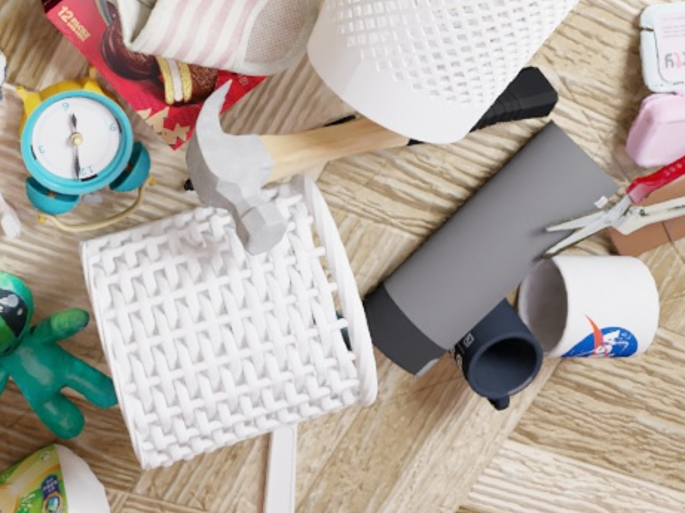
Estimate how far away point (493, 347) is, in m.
1.194
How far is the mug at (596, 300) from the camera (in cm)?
123.5
